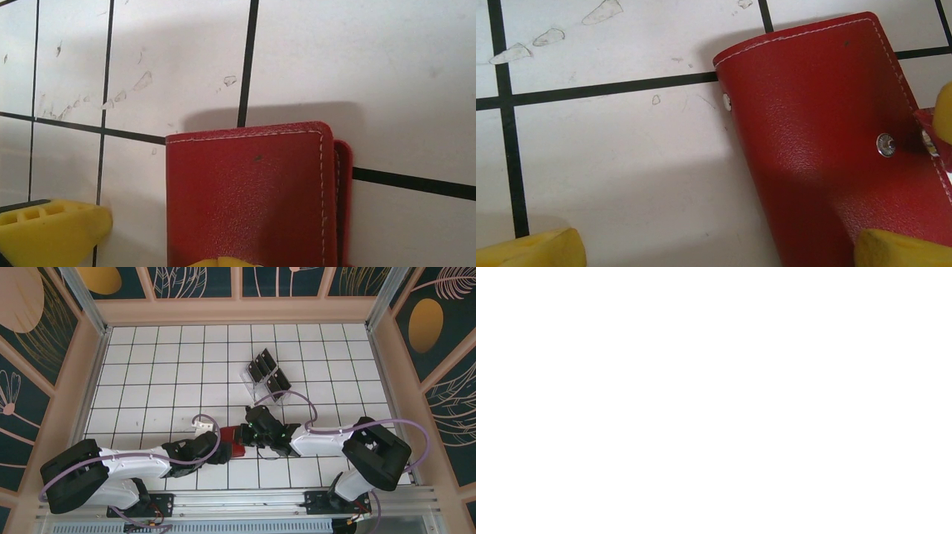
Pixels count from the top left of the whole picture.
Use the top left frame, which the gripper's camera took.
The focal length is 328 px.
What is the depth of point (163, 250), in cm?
16.6
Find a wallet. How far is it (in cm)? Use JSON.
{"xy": [249, 203], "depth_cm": 11.3}
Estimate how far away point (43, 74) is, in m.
0.247
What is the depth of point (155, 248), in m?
0.171
